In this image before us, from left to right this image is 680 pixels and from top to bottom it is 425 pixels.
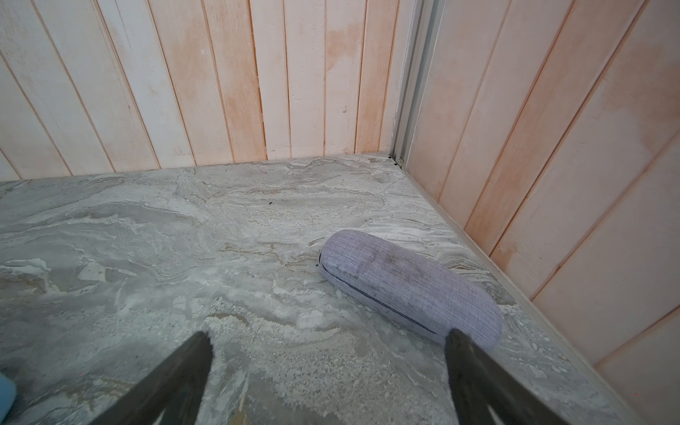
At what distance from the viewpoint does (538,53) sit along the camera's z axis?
10.19 inches

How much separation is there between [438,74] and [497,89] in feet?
0.399

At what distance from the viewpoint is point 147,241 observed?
28.4cm

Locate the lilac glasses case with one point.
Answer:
[408, 283]

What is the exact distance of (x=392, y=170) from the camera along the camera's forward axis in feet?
1.394

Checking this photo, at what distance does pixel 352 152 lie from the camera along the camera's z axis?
1.697 ft

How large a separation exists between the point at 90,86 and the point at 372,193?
471mm

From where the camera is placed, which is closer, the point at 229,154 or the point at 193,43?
the point at 193,43

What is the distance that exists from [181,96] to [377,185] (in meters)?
0.359

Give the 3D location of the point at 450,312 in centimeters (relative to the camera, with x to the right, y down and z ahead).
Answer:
(9.9, 7.6, 18.4)

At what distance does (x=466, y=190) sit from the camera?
1.215 ft

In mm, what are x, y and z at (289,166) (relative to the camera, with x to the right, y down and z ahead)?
(-61, -71, 432)

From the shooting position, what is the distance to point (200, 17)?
1.178 ft

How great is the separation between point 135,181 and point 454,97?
20.77 inches

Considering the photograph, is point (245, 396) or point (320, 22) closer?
point (245, 396)

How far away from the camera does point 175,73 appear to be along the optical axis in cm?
38.7

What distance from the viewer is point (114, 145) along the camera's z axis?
42.3cm

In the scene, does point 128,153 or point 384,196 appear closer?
point 384,196
